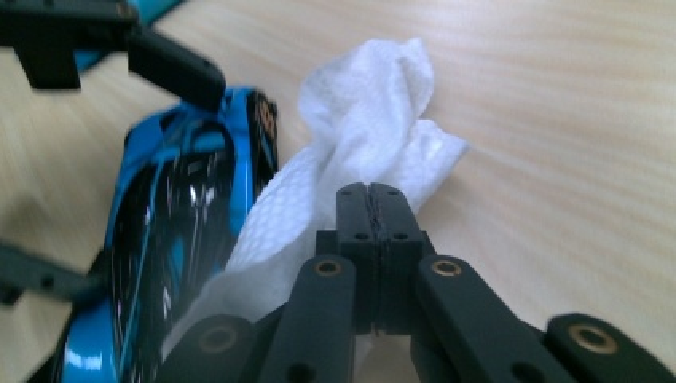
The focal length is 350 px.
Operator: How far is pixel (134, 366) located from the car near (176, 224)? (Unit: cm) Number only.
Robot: 4.2
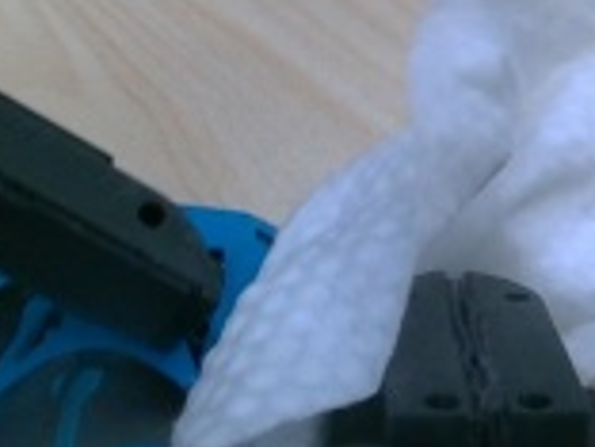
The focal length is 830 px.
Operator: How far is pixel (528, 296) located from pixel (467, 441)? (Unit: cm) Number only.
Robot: 2.7
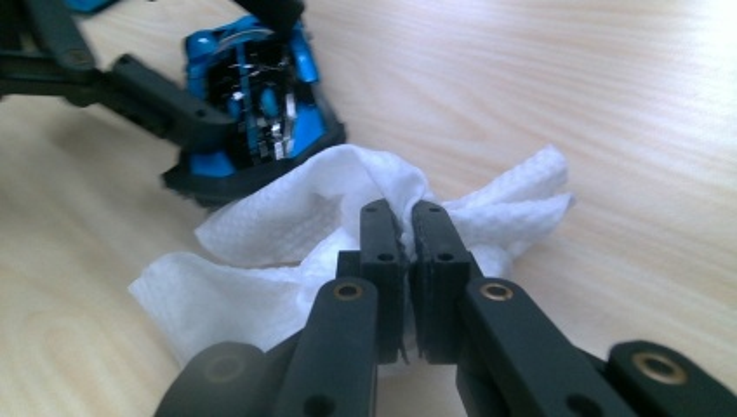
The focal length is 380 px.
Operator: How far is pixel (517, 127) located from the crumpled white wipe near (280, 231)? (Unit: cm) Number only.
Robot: 11.8
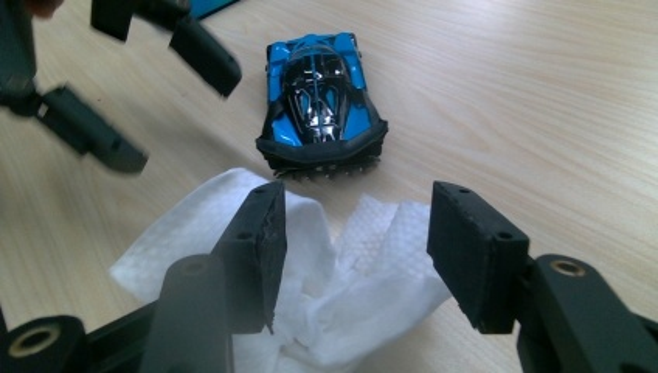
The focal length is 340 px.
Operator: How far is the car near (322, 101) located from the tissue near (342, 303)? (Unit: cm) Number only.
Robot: 10.9
